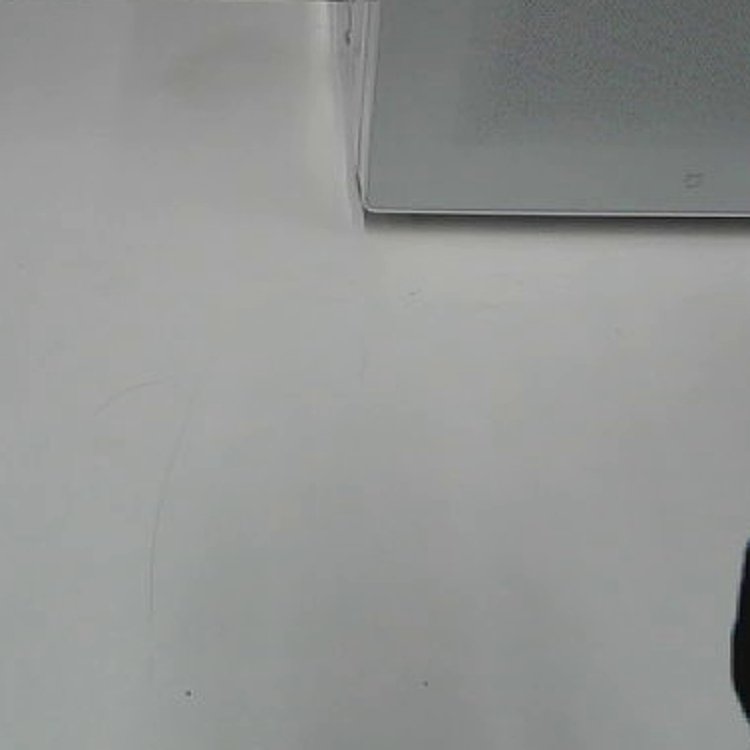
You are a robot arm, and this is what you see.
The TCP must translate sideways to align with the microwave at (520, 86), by 8.4 cm to the right.
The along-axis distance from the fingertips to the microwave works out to 40.0 cm.
